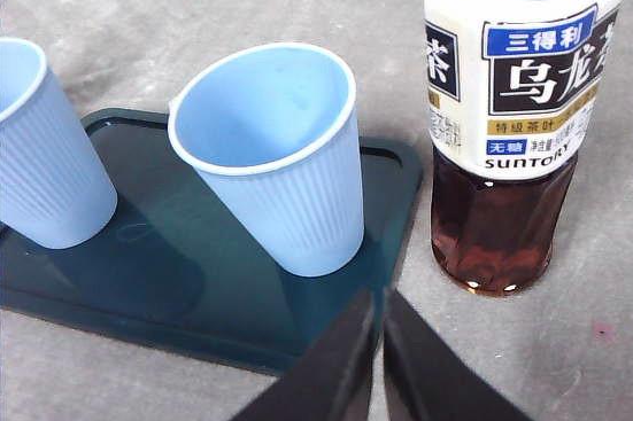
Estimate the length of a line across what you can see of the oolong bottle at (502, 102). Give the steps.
Real size ≈ 5.9 cm
Edges: (429, 102), (594, 102)
Apparent size = 594 - 429 = 165 px
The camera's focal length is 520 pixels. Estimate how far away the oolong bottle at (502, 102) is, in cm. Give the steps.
Distance = focal length * real size / apparent size = 520 * 5.9 / 165 = 18.6 cm
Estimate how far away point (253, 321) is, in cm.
28.2
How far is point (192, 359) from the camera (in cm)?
27.7
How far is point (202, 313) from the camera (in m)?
0.289
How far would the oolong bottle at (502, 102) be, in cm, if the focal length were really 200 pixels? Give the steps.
Distance = focal length * real size / apparent size = 200 * 5.9 / 165 = 7.2 cm
